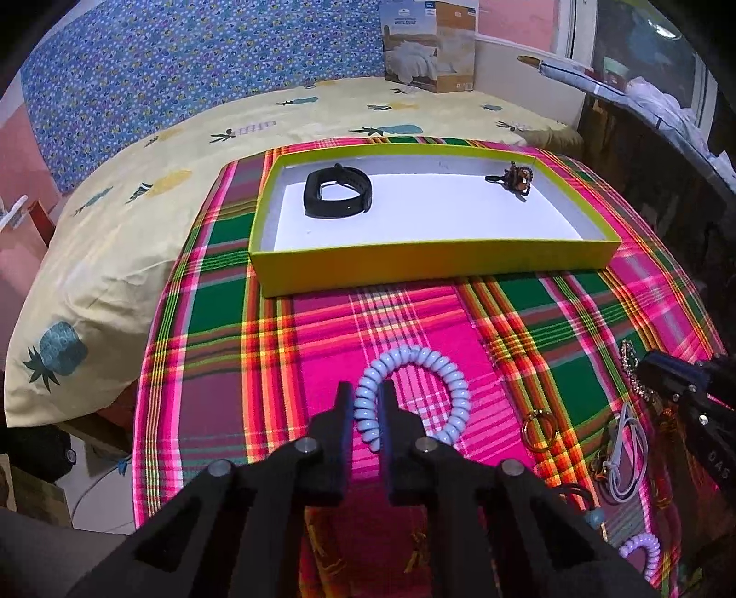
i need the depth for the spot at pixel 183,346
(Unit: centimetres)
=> Estimated at 14.1 centimetres.
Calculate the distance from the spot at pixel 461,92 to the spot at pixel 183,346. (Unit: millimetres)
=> Around 1561 millimetres.
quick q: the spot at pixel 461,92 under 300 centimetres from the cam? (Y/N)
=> Y.
